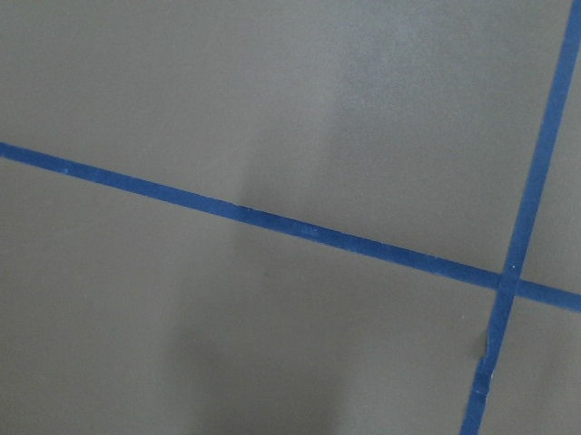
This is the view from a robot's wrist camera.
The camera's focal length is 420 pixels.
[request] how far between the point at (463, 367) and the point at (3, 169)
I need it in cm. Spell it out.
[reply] Thirty-three centimetres
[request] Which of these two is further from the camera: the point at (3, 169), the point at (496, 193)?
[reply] The point at (3, 169)
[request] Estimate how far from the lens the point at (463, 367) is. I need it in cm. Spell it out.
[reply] Twenty-five centimetres
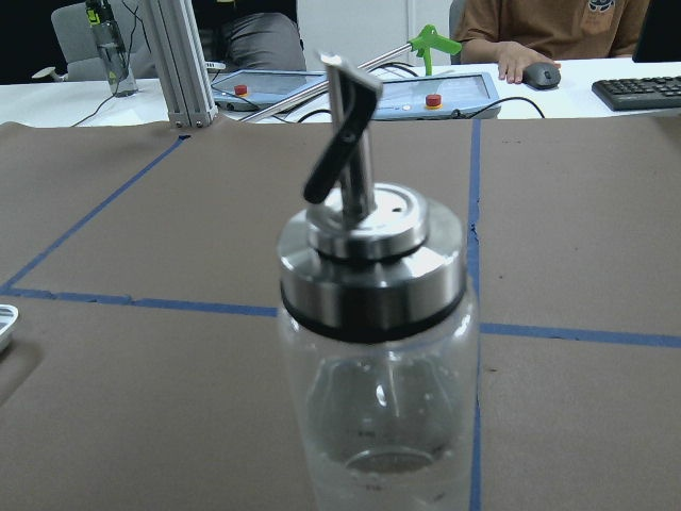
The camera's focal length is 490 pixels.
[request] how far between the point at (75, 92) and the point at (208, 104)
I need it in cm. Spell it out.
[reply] Ninety-eight centimetres
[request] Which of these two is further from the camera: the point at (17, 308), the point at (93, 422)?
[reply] The point at (17, 308)
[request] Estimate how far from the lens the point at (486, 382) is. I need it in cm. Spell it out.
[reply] Thirty centimetres
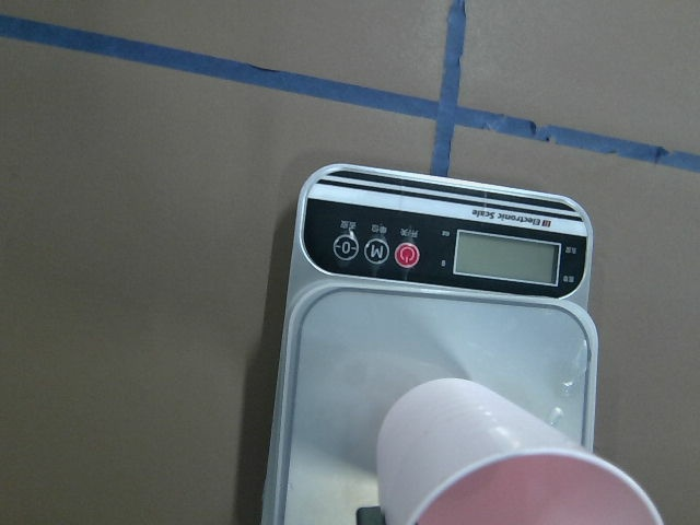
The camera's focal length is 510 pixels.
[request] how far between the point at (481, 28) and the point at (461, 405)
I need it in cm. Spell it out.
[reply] Twenty centimetres
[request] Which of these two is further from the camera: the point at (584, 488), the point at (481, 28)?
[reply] The point at (481, 28)
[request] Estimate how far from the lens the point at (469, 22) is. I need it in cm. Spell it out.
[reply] Twenty-seven centimetres
